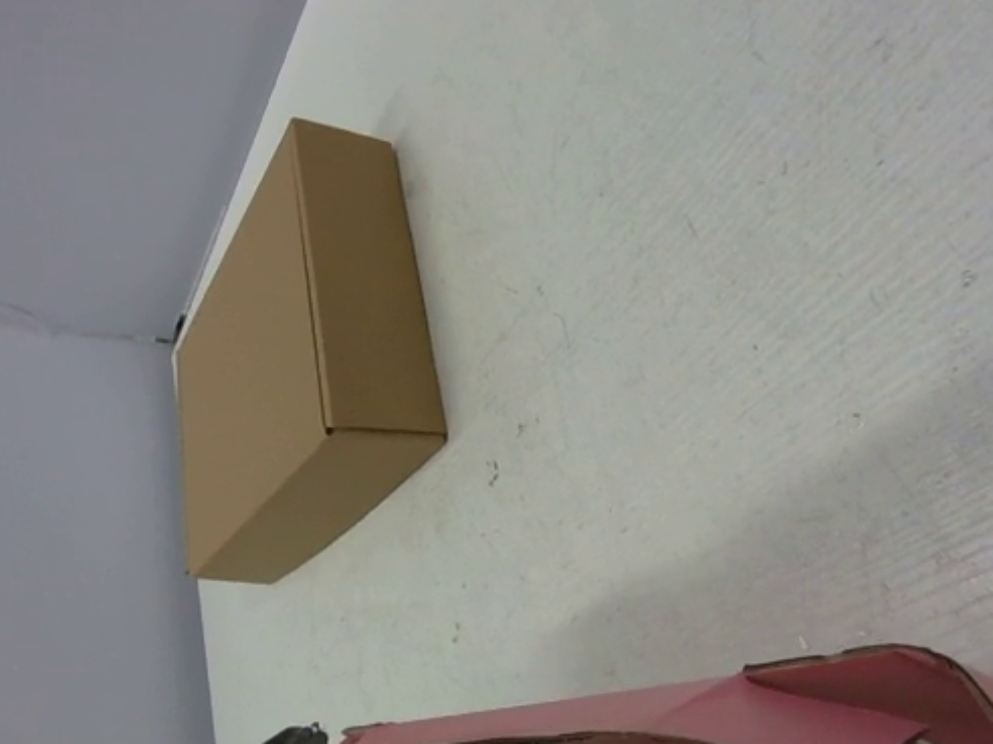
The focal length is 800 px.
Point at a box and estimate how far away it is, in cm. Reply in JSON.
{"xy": [311, 410], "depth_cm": 34.0}
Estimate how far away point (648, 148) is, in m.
0.257
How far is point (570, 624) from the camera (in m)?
0.299
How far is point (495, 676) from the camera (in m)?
0.343
